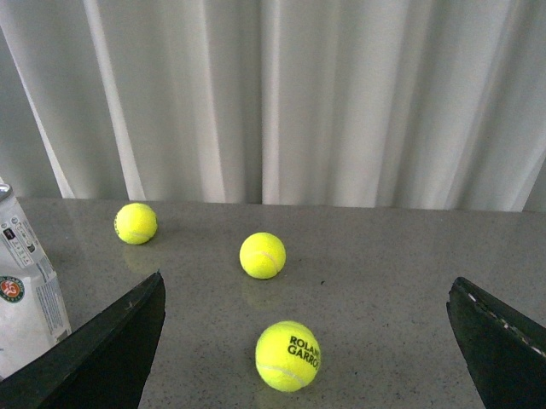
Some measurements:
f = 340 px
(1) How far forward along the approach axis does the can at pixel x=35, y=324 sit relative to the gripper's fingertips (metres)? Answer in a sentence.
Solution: To be level with the can at pixel x=35, y=324, the gripper must still advance 0.140 m.
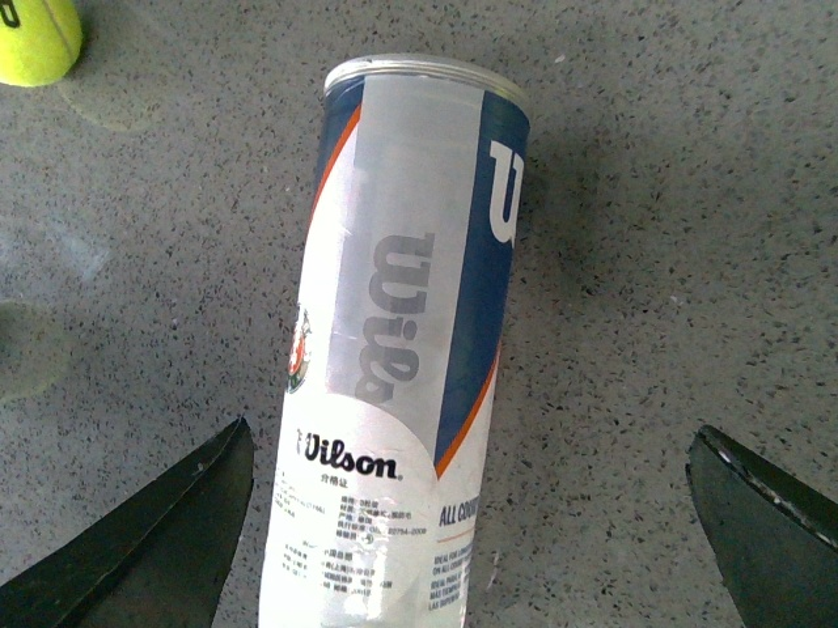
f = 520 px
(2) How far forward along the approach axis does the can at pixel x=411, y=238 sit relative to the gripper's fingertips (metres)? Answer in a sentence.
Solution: To be level with the can at pixel x=411, y=238, the gripper must still advance 0.072 m.
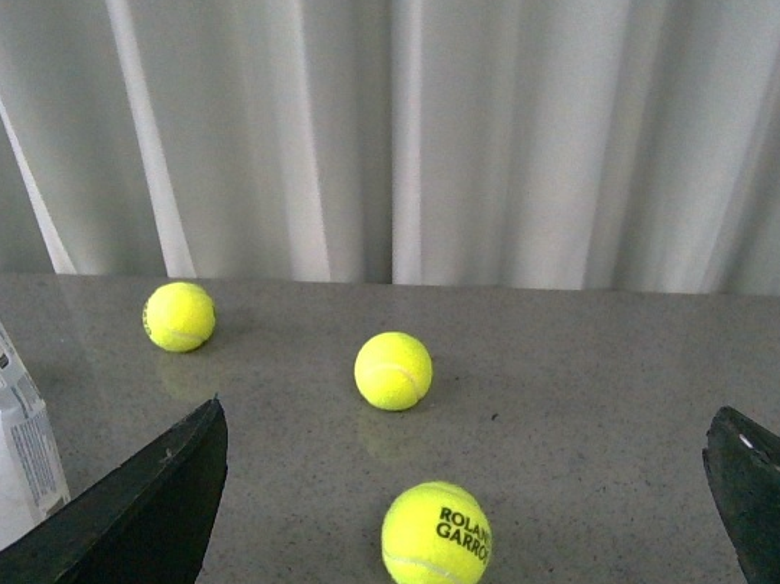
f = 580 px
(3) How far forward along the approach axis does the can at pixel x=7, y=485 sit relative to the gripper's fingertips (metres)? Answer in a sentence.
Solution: To be level with the can at pixel x=7, y=485, the gripper must still advance 0.141 m.
